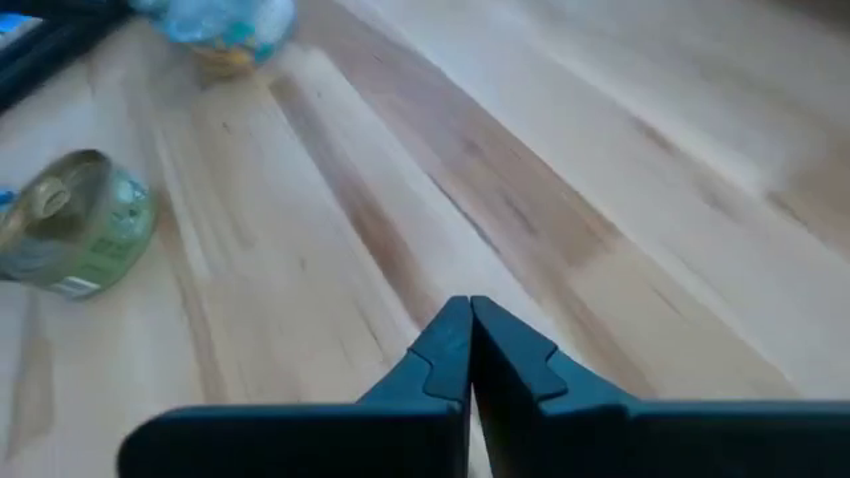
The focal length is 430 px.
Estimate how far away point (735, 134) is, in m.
0.172
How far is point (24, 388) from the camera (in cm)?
23.5
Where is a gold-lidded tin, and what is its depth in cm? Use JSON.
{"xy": [73, 218], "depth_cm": 23.9}
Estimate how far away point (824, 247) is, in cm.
14.6
